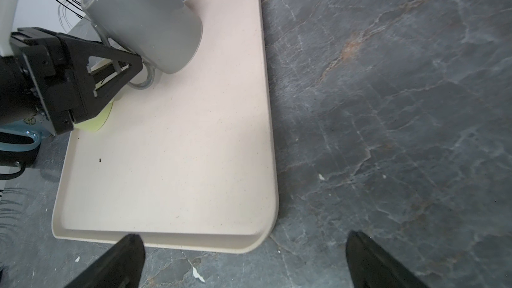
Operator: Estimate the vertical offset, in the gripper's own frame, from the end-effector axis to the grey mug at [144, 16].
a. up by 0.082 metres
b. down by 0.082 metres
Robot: a
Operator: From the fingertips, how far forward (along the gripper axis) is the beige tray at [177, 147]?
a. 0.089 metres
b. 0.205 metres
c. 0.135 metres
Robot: c
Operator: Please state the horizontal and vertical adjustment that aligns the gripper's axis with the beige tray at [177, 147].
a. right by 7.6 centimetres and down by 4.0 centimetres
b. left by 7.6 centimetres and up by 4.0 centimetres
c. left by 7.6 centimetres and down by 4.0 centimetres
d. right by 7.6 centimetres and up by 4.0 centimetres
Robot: c
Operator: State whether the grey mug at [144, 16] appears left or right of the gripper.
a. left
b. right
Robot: a
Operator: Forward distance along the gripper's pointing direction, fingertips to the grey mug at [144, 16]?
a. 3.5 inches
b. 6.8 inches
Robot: b
